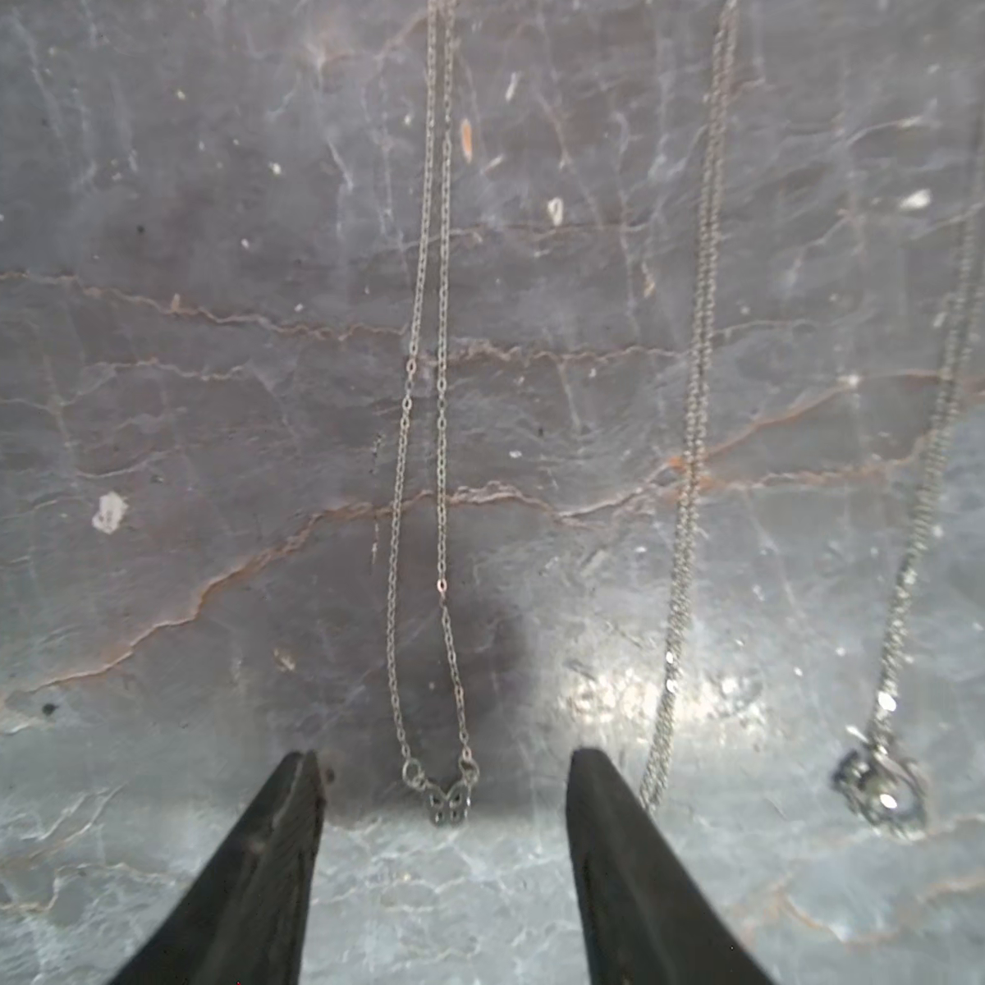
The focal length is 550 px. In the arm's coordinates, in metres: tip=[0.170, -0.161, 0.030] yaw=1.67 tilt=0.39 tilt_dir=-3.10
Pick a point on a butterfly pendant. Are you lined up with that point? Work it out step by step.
Butterfly pendant: pixel (443, 802)
Going straight down, the gripper lands at: (429, 720)
Gap right in the picture ≈ 0.003 m
Gap up in the picture ≈ -0.017 m
Picture right, in the arm's axes = (cos(yaw), sin(yaw)) = (cos(1.67), sin(1.67)) = (-0.099, 0.995)
Picture up, in the arm's axes = (-sin(yaw), cos(yaw)) = (-0.995, -0.099)
Move = gap right × picture right + gap up × picture up = 0.003 × (-0.099, 0.995) + (-0.017) × (-0.995, -0.099) = (0.017, 0.005) m
Goal = tip + move = (0.170, -0.161) + (0.017, 0.005) = (0.187, -0.156) m
Distance to move = √(0.017² + 0.005²) = 0.018 m
Lined up (within 0.02 m)? 0.018 < 0.02, so yes
